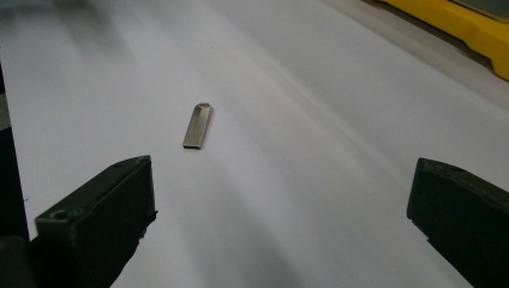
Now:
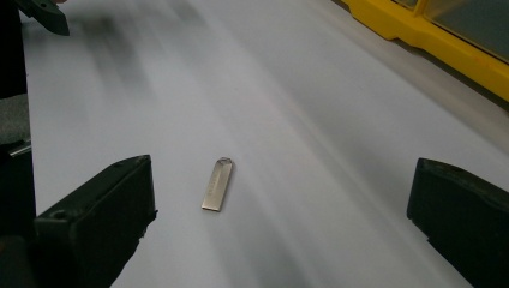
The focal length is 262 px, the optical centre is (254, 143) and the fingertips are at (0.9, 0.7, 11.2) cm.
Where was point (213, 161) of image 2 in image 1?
[192, 108]
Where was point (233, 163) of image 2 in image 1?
[211, 107]
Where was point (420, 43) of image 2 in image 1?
out of view
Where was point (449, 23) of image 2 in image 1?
out of view
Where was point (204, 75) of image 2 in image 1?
[180, 36]
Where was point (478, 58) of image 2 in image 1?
[431, 0]
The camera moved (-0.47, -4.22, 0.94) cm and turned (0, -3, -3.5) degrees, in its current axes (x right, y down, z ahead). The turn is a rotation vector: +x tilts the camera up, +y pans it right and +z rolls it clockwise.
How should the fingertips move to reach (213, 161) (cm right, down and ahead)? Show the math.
Match in image 1: (192, 108)
Lens distortion: small
Without the rotation = (192, 108) rotated by (0, 3, 3.5) degrees = (209, 105)
Parallax in y = 105 − 161 = -56 px
Pixels from centre = 105 − 143 = -38 px
Depth = (focal length × move down − pixels from centre × move ahead) / parallax = (262 × (-4.22) − (-38) × 0.94) / (-56) = (-1105.64 − (-35.72)) / (-56) = -1069.92 / (-56) = 19.1 cm
Right of the camera = (x − centre x) × depth / focal length = (213 − 254) × 19.1 / 262 = -3.0 cm
Down from the camera = (y − centre y) × depth / focal length = (161 − 143) × 19.1 / 262 = 1.3 cm
Offset = (right, down, depth) − fingertips = (-3.0, 1.3, 19.1) − (0.9, 0.7, 11.2) = (-3.9, 0.6, 7.9) cm
Would the fingertips close on that exact spot? no
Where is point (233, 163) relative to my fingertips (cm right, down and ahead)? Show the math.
Match in image 1: (211, 107)
Lens distortion: small
Without the rotation = (211, 107) rotated by (0, 3, 3.5) degrees = (227, 105)
Parallax in y = 105 − 163 = -58 px
Pixels from centre = 105 − 143 = -38 px
Depth = (focal length × move down − pixels from centre × move ahead) / parallax = (262 × (-4.22) − (-38) × 0.94) / (-58) = (-1105.64 − (-35.72)) / (-58) = -1069.92 / (-58) = 18.4 cm
Right of the camera = (x − centre x) × depth / focal length = (233 − 254) × 18.4 / 262 = -1.5 cm
Down from the camera = (y − centre y) × depth / focal length = (163 − 143) × 18.4 / 262 = 1.4 cm
Offset = (right, down, depth) − fingertips = (-1.5, 1.4, 18.4) − (0.9, 0.7, 11.2) = (-2.4, 0.7, 7.2) cm
Would the fingertips close on that exact spot? no
